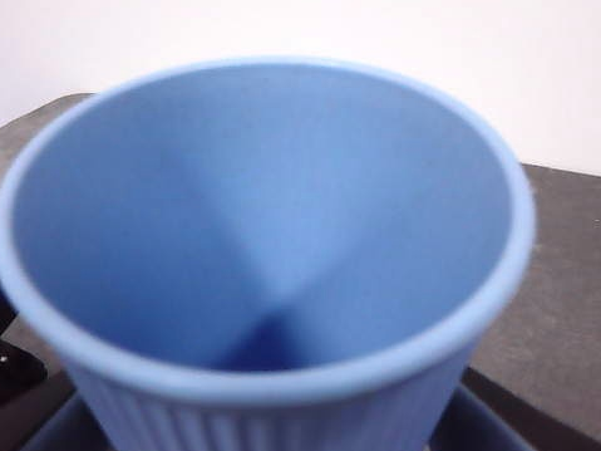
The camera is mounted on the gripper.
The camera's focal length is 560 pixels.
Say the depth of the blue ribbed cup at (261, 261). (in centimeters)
~13.1 cm.
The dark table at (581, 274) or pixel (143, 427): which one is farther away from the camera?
The dark table at (581, 274).
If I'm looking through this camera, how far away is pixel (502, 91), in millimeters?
~742 mm.
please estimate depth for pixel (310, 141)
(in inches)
~4.4 in.
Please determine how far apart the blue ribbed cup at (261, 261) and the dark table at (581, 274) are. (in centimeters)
~57.0 cm.
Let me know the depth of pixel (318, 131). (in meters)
~0.111 m.
